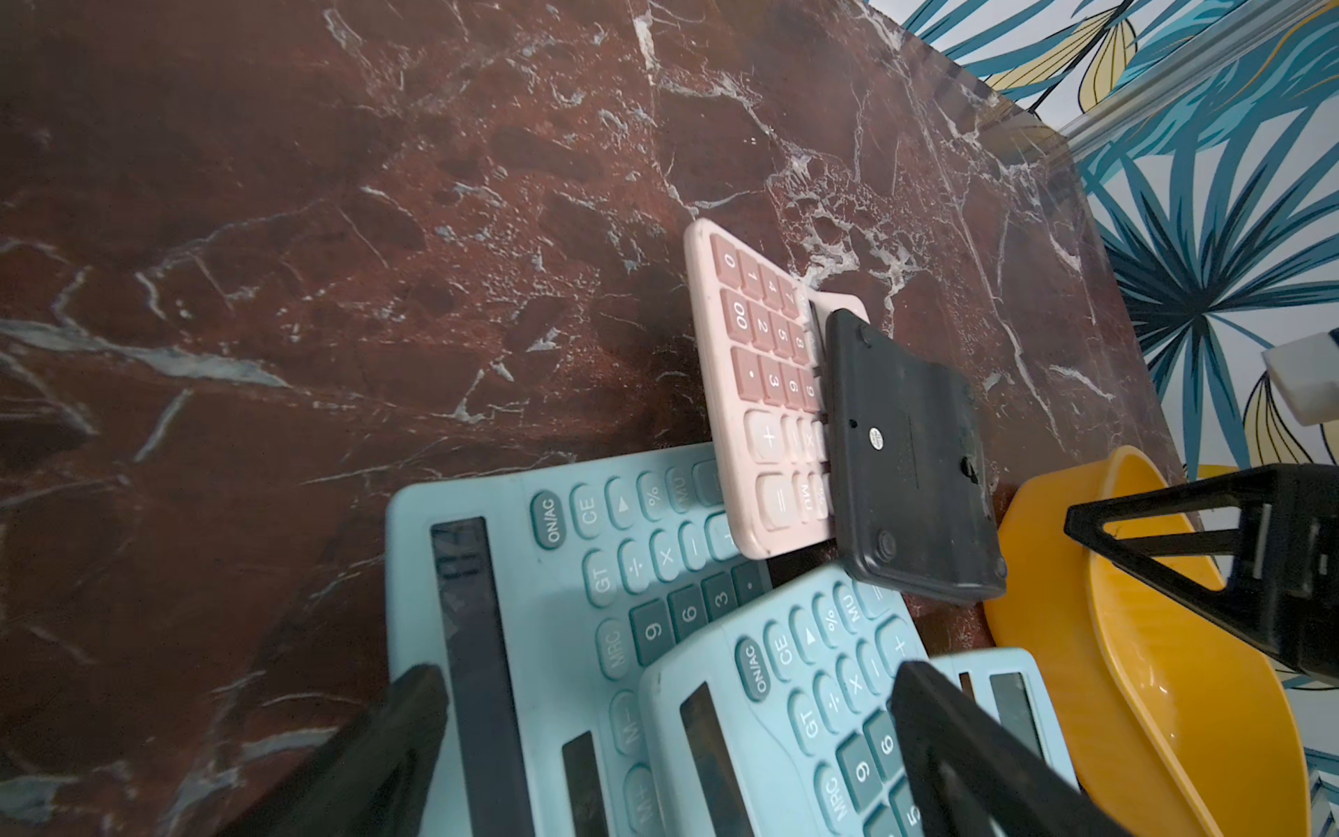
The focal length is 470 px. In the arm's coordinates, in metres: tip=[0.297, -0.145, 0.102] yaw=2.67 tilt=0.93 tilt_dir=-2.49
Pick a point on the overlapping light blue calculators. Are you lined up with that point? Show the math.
Overlapping light blue calculators: at (549, 582)
Going straight down, the gripper lands at: (570, 652)
Error right in the image: about -0.008 m
Error up in the image: about 0.020 m
Image right, in the arm's axes = (cos(yaw), sin(yaw)) = (cos(2.67), sin(2.67)) = (-0.891, 0.454)
Image up, in the arm's axes = (-sin(yaw), cos(yaw)) = (-0.454, -0.891)
Move = error right * image right + error up * image up = -0.008 * (-0.891, 0.454) + 0.020 * (-0.454, -0.891) = (-0.002, -0.021) m
Target = tip + move = (0.297, -0.145) + (-0.002, -0.021) = (0.295, -0.166) m
Length of the move = sqrt((-0.002)^2 + (-0.021)^2) = 0.021 m
Lined up (within 0.02 m)? 0.021 >= 0.02, so no
